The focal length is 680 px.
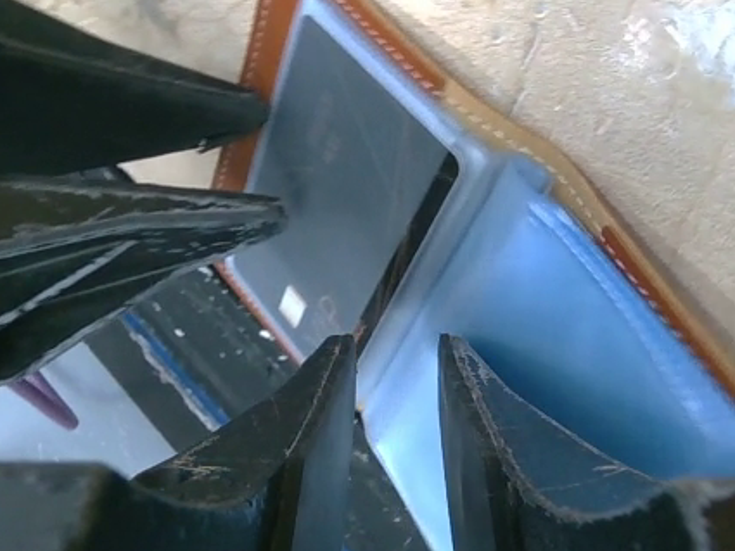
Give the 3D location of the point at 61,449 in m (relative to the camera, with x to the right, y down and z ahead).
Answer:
(-0.191, 0.109, 0.432)

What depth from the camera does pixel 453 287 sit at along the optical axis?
0.471 ft

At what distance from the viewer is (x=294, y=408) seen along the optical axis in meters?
0.101

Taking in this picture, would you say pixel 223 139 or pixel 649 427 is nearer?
pixel 649 427

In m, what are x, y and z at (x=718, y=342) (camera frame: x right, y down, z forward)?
(0.064, 0.012, 0.120)

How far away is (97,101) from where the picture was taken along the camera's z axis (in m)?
0.150

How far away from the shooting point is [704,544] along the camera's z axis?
3.1 centimetres

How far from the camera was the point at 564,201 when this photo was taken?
12.3cm

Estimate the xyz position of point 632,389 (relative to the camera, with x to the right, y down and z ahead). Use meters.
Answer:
(0.046, 0.020, 0.116)

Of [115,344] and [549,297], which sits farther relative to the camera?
[115,344]

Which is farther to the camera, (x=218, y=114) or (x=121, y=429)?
(x=121, y=429)

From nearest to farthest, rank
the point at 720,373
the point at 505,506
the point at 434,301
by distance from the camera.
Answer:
the point at 505,506
the point at 720,373
the point at 434,301

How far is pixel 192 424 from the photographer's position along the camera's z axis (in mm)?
277

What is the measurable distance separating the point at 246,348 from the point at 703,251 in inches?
6.18

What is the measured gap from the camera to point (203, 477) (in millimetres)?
74

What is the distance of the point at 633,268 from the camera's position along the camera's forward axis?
11.8 cm

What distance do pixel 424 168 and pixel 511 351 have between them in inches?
1.61

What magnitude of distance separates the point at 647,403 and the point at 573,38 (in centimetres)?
6.5

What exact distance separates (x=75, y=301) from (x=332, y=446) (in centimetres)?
7.9

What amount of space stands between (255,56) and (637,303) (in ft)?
0.365

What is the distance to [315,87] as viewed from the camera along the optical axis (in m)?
0.157

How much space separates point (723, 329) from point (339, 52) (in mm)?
96

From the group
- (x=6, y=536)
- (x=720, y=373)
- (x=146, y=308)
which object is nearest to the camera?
(x=6, y=536)
